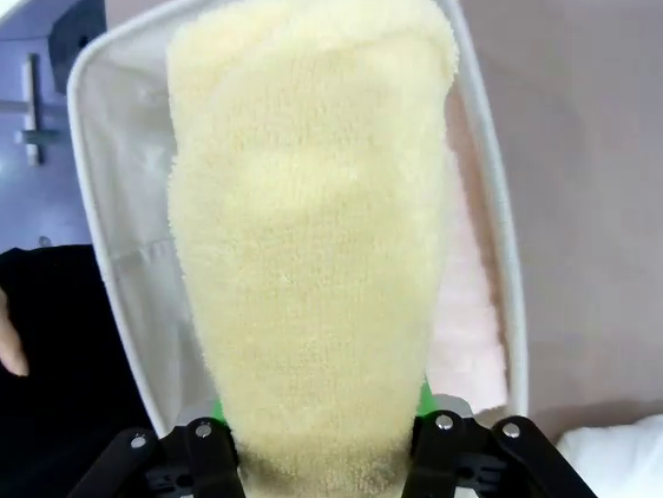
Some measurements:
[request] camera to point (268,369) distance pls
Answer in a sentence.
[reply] The distance between the lens and point (268,369) is 9.5 cm.
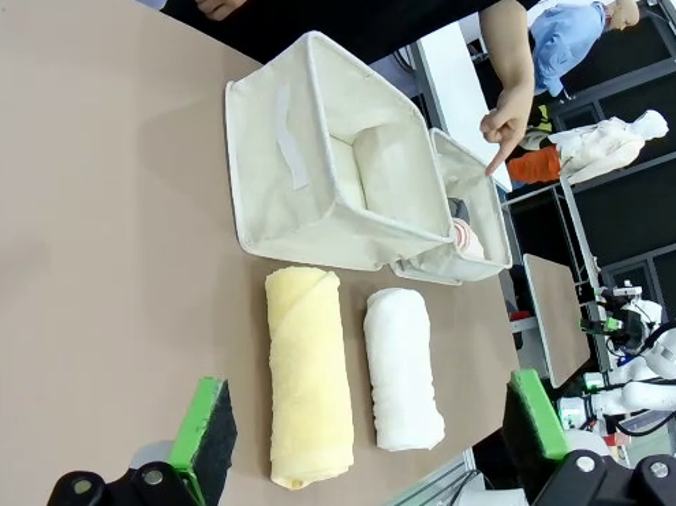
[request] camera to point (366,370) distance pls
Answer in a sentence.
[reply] The distance between the lens and point (366,370) is 63.2 cm.
